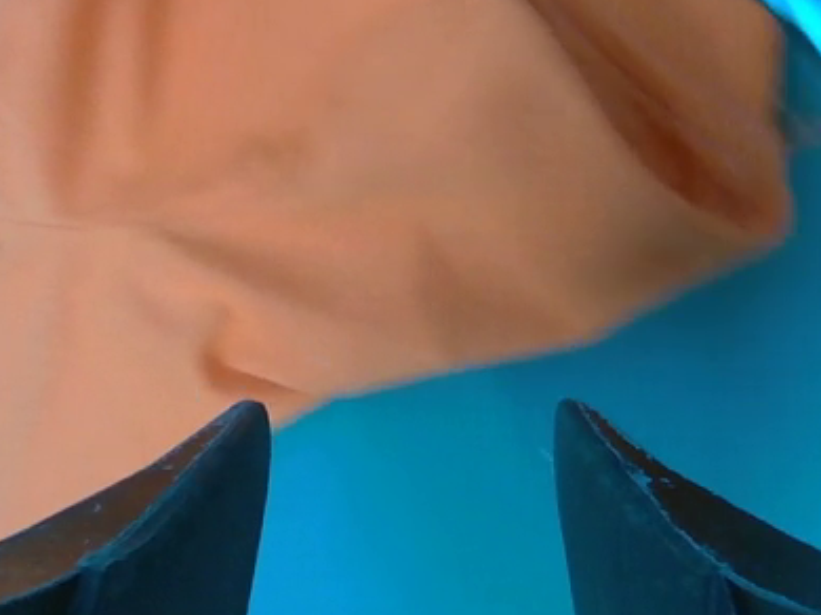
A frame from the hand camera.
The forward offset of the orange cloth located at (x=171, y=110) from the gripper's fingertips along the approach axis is 12 centimetres.
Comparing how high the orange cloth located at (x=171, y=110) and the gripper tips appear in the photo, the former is higher.
